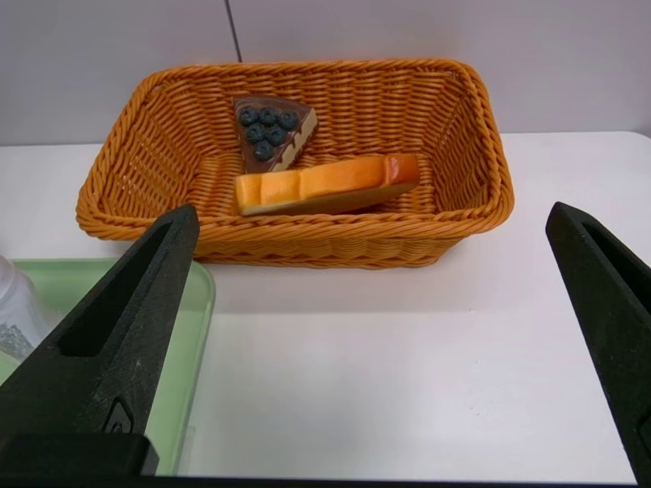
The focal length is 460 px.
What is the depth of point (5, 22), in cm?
39.2
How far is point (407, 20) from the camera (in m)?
0.387
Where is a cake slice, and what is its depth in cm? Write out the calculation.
Location: (276, 120)
Edge pixels: (239, 135), (314, 129)
Apparent size = √((314 − 239)² + (135 − 129)²) = 75 px
Physical size ≈ 6.6 cm
Depth = focal length × physical size / apparent size = 460 × 6.6 / 75 = 40.5 cm
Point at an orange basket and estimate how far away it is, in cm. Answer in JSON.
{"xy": [398, 106], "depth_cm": 42.3}
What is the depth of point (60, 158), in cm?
48.3
